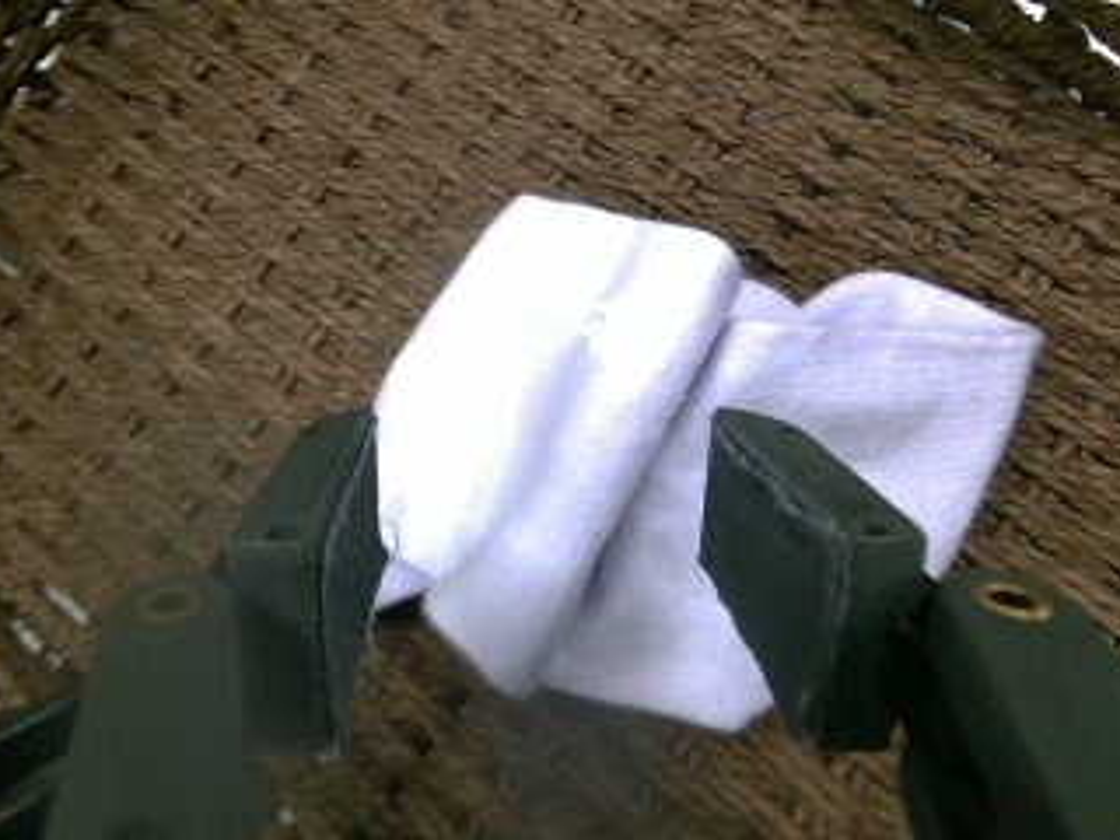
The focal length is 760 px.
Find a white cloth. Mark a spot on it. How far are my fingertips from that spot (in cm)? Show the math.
Where the fingertips would meet: at (537, 462), depth ~ 11.2 cm
White cloth: at (544, 414), depth ~ 14.5 cm
Forward = object depth - fingertip depth = 14.5 - 11.2 = 3.3 cm
Right of the fingertips ~ 0.4 cm
Down from the fingertips ~ -0.7 cm
Total distance = sqrt(forward**2 + right**2 + down**2) = sqrt(3.3**2 + 0.4**2 + (-0.7)**2) = 3.4 cm
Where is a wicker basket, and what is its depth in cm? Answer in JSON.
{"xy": [187, 183], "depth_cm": 20.1}
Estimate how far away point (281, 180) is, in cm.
19.7
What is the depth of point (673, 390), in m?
0.137
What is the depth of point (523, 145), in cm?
18.9
